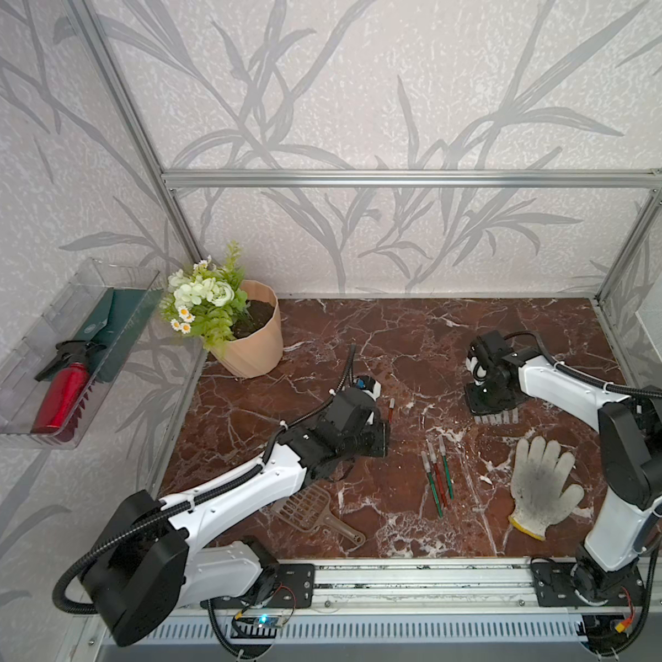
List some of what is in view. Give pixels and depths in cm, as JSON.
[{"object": "brown plastic scoop", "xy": [307, 508], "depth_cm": 84.4}, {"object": "white work glove", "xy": [541, 499], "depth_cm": 84.9}, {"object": "aluminium base rail", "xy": [498, 586], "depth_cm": 76.2}, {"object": "terracotta flower pot", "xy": [257, 347], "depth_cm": 91.6}]
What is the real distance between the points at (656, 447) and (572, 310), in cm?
74.9
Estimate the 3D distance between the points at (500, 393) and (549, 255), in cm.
57.2
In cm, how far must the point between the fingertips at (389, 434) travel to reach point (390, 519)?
17.3
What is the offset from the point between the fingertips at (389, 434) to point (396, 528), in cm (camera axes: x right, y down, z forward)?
1.6, 18.5, -1.9
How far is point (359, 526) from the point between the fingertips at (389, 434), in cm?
19.3
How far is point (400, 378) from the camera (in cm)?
105.1
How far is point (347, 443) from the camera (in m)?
0.674
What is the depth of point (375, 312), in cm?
120.1
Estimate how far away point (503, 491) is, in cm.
86.5
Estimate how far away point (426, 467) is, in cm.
89.4
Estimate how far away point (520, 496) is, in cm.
85.4
